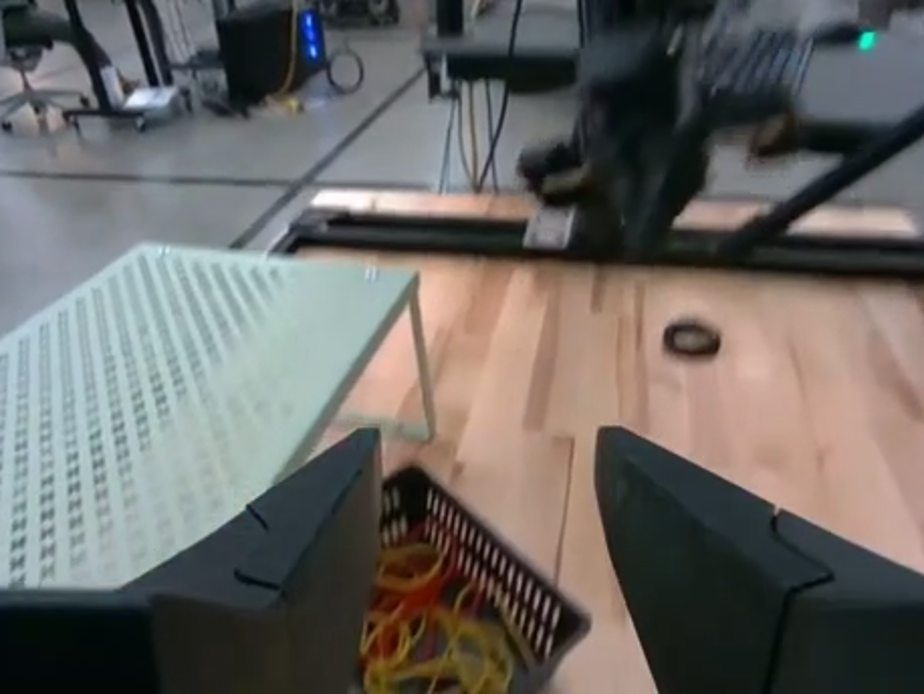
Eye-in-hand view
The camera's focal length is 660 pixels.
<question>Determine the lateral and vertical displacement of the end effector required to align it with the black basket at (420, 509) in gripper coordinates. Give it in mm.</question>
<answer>Left by 20 millimetres, down by 202 millimetres.</answer>
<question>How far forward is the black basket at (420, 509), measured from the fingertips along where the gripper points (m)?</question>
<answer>0.274 metres.</answer>
